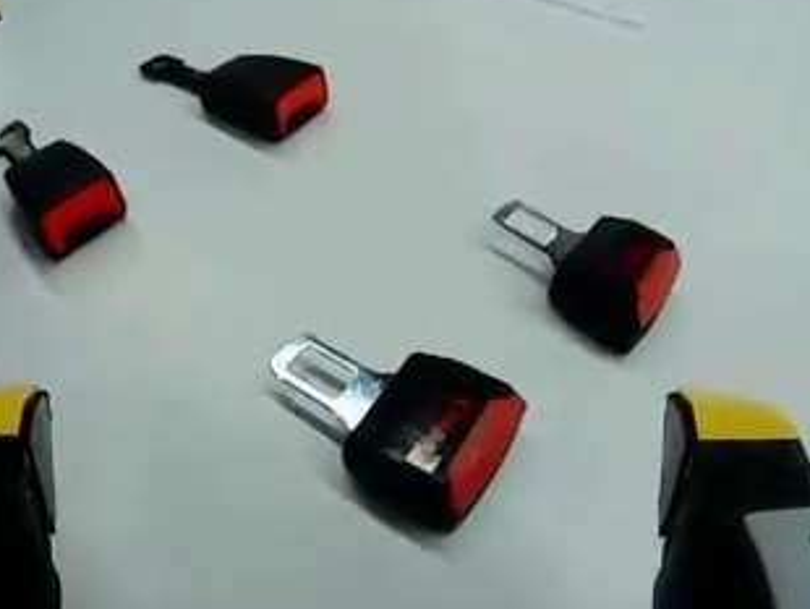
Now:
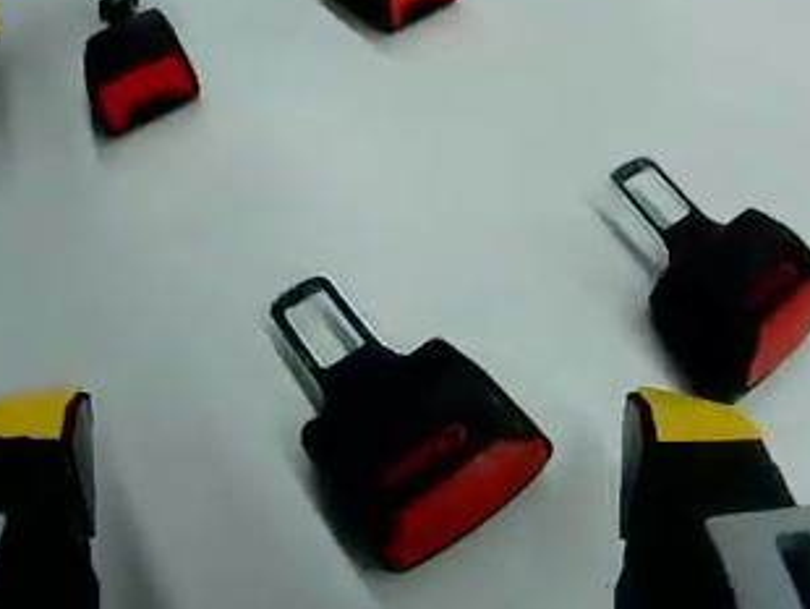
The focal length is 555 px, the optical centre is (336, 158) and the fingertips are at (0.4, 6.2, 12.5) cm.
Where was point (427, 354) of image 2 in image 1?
[412, 364]
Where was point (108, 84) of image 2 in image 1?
[48, 212]
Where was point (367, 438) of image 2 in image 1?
[392, 432]
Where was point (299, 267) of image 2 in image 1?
[281, 335]
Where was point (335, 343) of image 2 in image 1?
[333, 381]
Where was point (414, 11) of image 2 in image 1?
[295, 121]
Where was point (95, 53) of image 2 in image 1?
[20, 186]
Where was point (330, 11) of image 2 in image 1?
[216, 128]
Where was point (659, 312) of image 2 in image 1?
[555, 298]
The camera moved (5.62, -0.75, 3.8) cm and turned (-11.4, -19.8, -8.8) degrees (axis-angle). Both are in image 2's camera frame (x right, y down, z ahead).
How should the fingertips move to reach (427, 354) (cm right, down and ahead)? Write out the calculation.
Same point in image 1: (412, 364)
Lens distortion: small
Without the rotation = (412, 364) rotated by (11.4, 19.8, 8.8) degrees = (588, 284)
Disparity in x = 588 − 427 = 161 px
Pixels from centre = 588 − 336 = 252 px
Depth = (focal length × move right − pixels from centre × move ahead) ÷ disparity = (555 × 5.62 − 252 × 3.8) ÷ 161 = (3119.1 − 957.6) ÷ 161 = 2161.5 ÷ 161 = 13.4 cm
Right of the camera ≈ 2.3 cm
Down from the camera ≈ 5.0 cm
Offset = (right, down, depth) − fingertips = (2.3, 5.0, 13.4) − (0.4, 6.2, 12.5) = (1.9, -1.2, 0.9) cm
Would closing now pinch that exact spot? maybe
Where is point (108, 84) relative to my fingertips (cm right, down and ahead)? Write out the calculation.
Same point in image 1: (48, 212)
Lens distortion: too large to triangulate
Depth ≈ 23.6 cm
Right of the camera ≈ -10.4 cm
Down from the camera ≈ -3.4 cm
Offset = (right, down, depth) − fingertips = (-10.4, -3.4, 23.6) − (0.4, 6.2, 12.5) = (-10.8, -9.6, 11.1) cm
Would closing now pinch that exact spot? no
